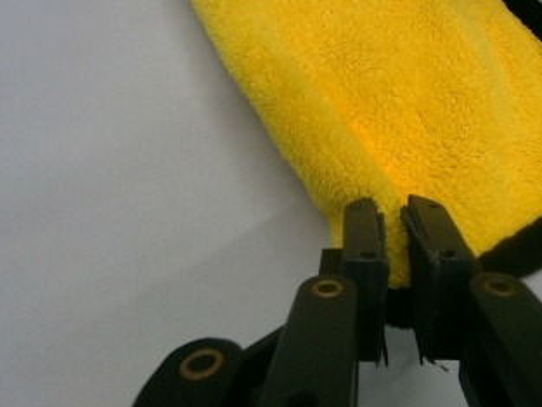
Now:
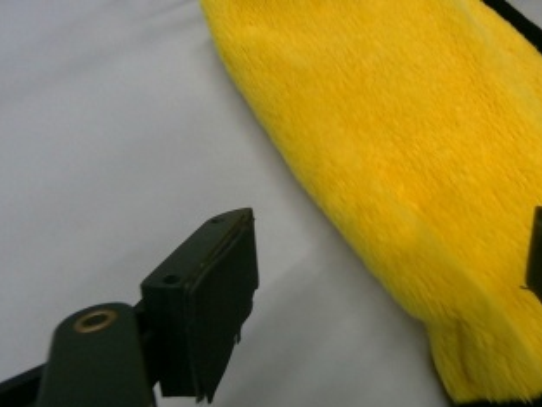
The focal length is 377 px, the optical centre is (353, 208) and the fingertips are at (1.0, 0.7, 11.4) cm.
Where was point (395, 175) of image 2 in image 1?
[322, 88]
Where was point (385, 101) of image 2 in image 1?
[326, 21]
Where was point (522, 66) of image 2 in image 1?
[476, 6]
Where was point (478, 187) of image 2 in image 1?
[403, 108]
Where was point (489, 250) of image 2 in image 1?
[400, 168]
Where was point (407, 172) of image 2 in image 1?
[335, 87]
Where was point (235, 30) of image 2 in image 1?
out of view
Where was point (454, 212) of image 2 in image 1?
[373, 129]
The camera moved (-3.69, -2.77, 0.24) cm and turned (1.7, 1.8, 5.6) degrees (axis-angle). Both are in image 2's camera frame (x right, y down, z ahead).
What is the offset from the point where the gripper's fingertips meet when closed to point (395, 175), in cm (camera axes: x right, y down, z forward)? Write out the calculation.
Same point in image 1: (322, 88)
Lens distortion: small
Without the rotation = (322, 88) rotated by (-1.7, -1.8, -5.6) degrees = (299, 104)
Parallax in x = 299 - 395 = -96 px
Pixels from centre = 299 - 353 = -54 px
Depth = (focal length * move right - pixels from centre * move ahead) / parallax = (377 * (-3.69) - (-54) * 0.24) / (-96) = (-1391.13 - (-12.96)) / (-96) = -1378.17 / (-96) = 14.4 cm
Right of the camera = (x - centre x) * depth / focal length = (395 - 353) * 14.4 / 377 = 1.6 cm
Down from the camera = (y - centre y) * depth / focal length = (175 - 208) * 14.4 / 377 = -1.3 cm
From the fingertips = (right, down, depth) - fingertips = (1.6, -1.3, 14.4) - (1.0, 0.7, 11.4) = (0.6, -2.0, 3.0) cm
Between the fingers? no
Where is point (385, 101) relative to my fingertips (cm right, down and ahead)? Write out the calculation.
Same point in image 1: (326, 21)
Lens distortion: small
Without the rotation = (326, 21) rotated by (-1.7, -1.8, -5.6) degrees = (297, 38)
Parallax in x = 297 - 385 = -88 px
Pixels from centre = 297 - 353 = -56 px
Depth = (focal length * move right - pixels from centre * move ahead) / parallax = (377 * (-3.69) - (-56) * 0.24) / (-88) = (-1391.13 - (-13.44)) / (-88) = -1377.69 / (-88) = 15.7 cm
Right of the camera = (x - centre x) * depth / focal length = (385 - 353) * 15.7 / 377 = 1.3 cm
Down from the camera = (y - centre y) * depth / focal length = (101 - 208) * 15.7 / 377 = -4.5 cm
From the fingertips = (right, down, depth) - fingertips = (1.3, -4.5, 15.7) - (1.0, 0.7, 11.4) = (0.3, -5.2, 4.3) cm
Between the fingers? no
